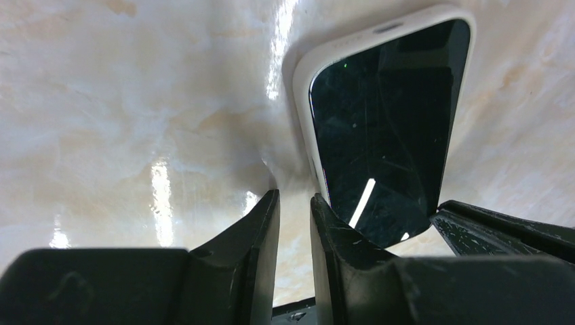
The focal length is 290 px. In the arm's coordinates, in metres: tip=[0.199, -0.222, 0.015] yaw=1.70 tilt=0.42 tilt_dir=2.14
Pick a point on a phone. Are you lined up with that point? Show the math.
Phone: at (378, 80)
Spot straight below the gripper: (287, 191)
Error right in the picture: about 0.033 m
Error up in the picture: about 0.061 m
Picture right, in the arm's axes = (cos(yaw), sin(yaw)) = (cos(1.70), sin(1.70)) = (-0.129, 0.992)
Picture up, in the arm's axes = (-sin(yaw), cos(yaw)) = (-0.992, -0.129)
Move = error right * picture right + error up * picture up = 0.033 * (-0.129, 0.992) + 0.061 * (-0.992, -0.129) = (-0.065, 0.025) m
Target = tip + move = (0.199, -0.222) + (-0.065, 0.025) = (0.134, -0.197) m
Distance to move = sqrt((-0.065)^2 + 0.025^2) = 0.070 m
Lined up (within 0.02 m)? 0.070 >= 0.02, so no
